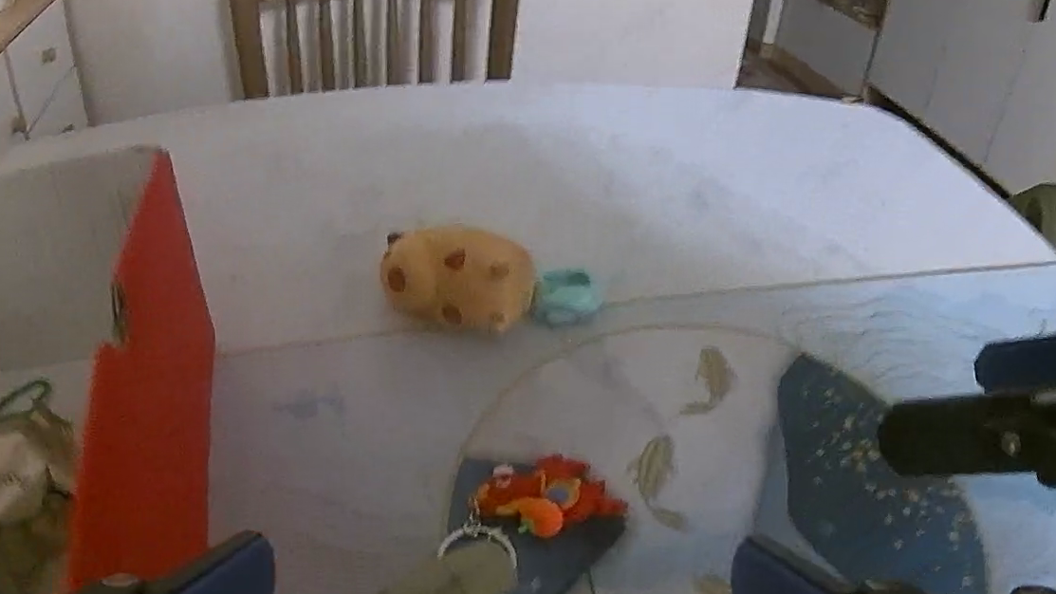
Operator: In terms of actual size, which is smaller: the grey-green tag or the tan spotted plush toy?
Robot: the grey-green tag
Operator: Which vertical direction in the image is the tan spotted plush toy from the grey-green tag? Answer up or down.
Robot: up
